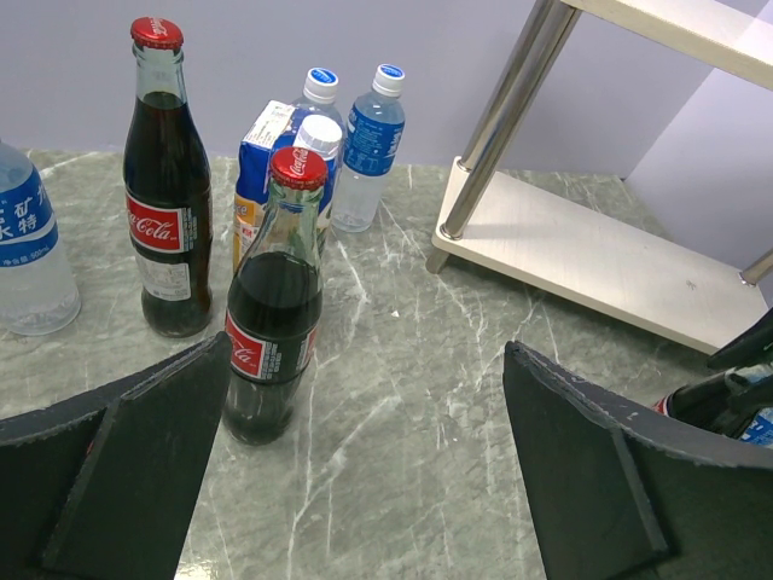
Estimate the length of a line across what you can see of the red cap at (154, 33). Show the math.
Physical size ≈ 2.7 cm
Edge pixels: (131, 33), (181, 33)
Size in the image = 181 - 131 = 50 px
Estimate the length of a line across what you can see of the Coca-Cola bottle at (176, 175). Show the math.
Physical size ≈ 5.7 cm
Edge pixels: (125, 179), (209, 174)
Size in the image = √((209 - 125)² + (179 - 174)²) = 84 px
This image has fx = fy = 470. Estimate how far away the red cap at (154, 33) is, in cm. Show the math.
Distance from the camera = focal length · physical size / size in the image = 470 · 2.7 / 50 = 25.4 cm
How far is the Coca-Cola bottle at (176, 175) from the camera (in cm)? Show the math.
Distance from the camera = focal length · physical size / size in the image = 470 · 5.7 / 84 = 31.9 cm
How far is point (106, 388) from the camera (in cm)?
10.0
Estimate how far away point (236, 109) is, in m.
0.613
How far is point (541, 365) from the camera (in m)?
0.118
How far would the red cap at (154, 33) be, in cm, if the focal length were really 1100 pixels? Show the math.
Distance from the camera = focal length · physical size / size in the image = 1100 · 2.7 / 50 = 59.4 cm
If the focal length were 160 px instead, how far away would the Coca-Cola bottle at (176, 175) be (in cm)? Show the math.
Distance from the camera = focal length · physical size / size in the image = 160 · 5.7 / 84 = 10.9 cm
